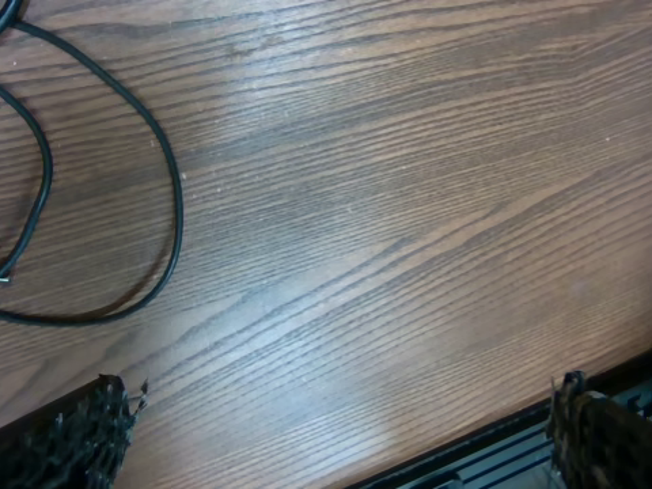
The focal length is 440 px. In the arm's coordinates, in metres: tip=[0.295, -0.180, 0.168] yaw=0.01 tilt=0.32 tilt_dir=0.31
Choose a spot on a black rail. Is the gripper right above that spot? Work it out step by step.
Black rail: at (461, 450)
Spot straight below the gripper: (253, 197)
Error right in the image ≈ 0.163 m
Error up in the image ≈ -0.236 m
Image right, in the arm's axes = (cos(yaw), sin(yaw)) = (cos(0.01), sin(0.01)) = (1.000, 0.010)
Image up, in the arm's axes = (-sin(yaw), cos(yaw)) = (-0.010, 1.000)
Move = error right × image right + error up × image up = 0.163 × (1.000, 0.010) + (-0.236) × (-0.010, 1.000) = (0.165, -0.234) m
New position = tip + move = (0.295, -0.180) + (0.165, -0.234) = (0.460, -0.414) m
Length of the move = √(0.165² + (-0.234)²) = 0.286 m
Lined up (within 0.02 m)? 0.286 ≥ 0.02, so no
